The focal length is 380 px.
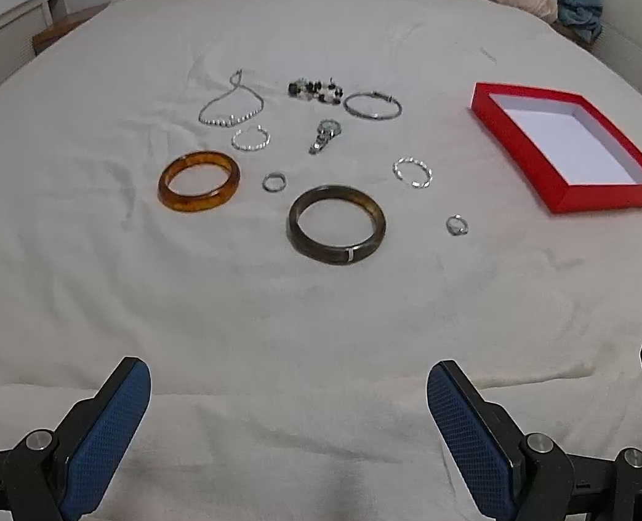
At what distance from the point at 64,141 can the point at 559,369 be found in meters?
0.553

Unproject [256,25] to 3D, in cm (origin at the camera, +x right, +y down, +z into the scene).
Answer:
(-12.2, -47.7, 65.3)

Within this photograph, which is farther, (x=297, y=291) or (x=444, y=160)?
(x=444, y=160)

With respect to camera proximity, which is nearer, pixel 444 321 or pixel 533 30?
pixel 444 321

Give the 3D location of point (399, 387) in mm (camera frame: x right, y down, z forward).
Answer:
(45, 71, 202)

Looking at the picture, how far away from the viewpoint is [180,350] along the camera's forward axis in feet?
0.709

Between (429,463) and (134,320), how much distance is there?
7.93 inches

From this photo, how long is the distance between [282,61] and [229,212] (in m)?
0.337

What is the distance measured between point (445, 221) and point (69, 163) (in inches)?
15.40

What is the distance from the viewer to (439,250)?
27.8 centimetres

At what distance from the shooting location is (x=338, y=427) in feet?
0.606

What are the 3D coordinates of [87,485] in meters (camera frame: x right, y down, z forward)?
(-0.047, 0.048, 0.057)

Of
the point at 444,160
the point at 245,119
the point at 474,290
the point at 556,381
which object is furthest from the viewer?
the point at 245,119

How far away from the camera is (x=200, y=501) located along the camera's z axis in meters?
0.154

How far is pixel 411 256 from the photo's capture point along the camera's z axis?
27.3 centimetres

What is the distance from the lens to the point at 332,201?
307mm

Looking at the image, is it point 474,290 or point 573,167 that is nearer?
point 474,290

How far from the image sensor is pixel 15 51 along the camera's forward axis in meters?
1.129

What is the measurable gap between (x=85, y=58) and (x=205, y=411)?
0.800m

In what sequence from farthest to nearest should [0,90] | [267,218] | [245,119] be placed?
[0,90] → [245,119] → [267,218]

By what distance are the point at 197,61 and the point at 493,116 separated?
444 mm

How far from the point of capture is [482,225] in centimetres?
29.7

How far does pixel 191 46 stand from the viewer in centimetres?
57.8
